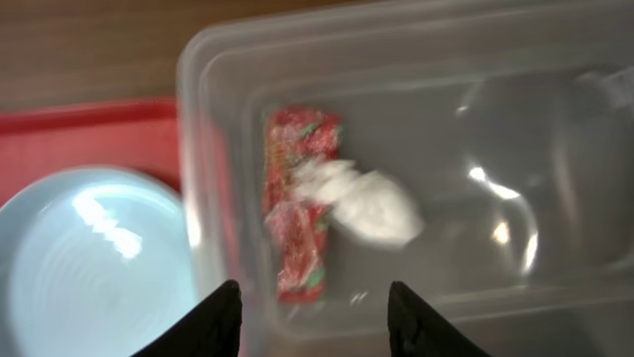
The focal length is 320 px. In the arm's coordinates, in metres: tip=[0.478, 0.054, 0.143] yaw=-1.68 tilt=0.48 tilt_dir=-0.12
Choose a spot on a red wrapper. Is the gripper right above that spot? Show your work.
Red wrapper: pixel (302, 135)
Spot straight below the gripper: (313, 237)
Error right in the image: about -0.008 m
Error up in the image: about 0.072 m
Image right, in the arm's axes = (cos(yaw), sin(yaw)) = (cos(-1.68), sin(-1.68)) = (-0.109, -0.994)
Image up, in the arm's axes = (-sin(yaw), cos(yaw)) = (0.994, -0.109)
Move = error right * image right + error up * image up = -0.008 * (-0.109, -0.994) + 0.072 * (0.994, -0.109) = (0.072, 0.000) m
Target = tip + move = (0.478, 0.054) + (0.072, 0.000) = (0.550, 0.054) m
Length of the move = sqrt(0.072^2 + 0.000^2) = 0.072 m
Lined up (within 0.02 m)? 0.072 >= 0.02, so no
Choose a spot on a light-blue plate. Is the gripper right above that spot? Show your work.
Light-blue plate: pixel (97, 288)
Spot straight below the gripper: (313, 237)
Error right in the image: about -0.161 m
Error up in the image: about -0.043 m
Image right, in the arm's axes = (cos(yaw), sin(yaw)) = (cos(-1.68), sin(-1.68)) = (-0.109, -0.994)
Image up, in the arm's axes = (-sin(yaw), cos(yaw)) = (0.994, -0.109)
Move = error right * image right + error up * image up = -0.161 * (-0.109, -0.994) + (-0.043) * (0.994, -0.109) = (-0.025, 0.165) m
Target = tip + move = (0.478, 0.054) + (-0.025, 0.165) = (0.453, 0.219) m
Length of the move = sqrt((-0.025)^2 + 0.165^2) = 0.167 m
Lined up (within 0.02 m)? 0.167 >= 0.02, so no
